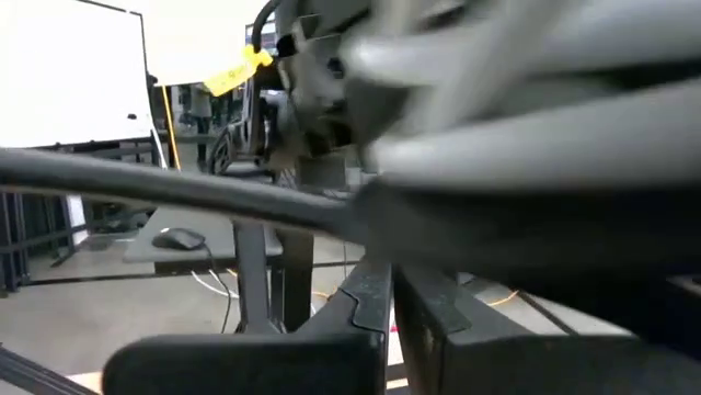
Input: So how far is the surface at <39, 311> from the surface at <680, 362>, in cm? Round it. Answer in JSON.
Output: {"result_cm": 276}
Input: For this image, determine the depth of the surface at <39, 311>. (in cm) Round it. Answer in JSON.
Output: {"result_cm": 199}
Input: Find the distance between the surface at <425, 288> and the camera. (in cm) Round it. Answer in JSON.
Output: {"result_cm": 8}
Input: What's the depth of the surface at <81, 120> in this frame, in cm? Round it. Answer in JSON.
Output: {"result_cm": 233}
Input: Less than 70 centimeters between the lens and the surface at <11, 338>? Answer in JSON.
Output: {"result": false}
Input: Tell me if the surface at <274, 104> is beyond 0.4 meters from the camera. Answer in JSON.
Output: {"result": false}
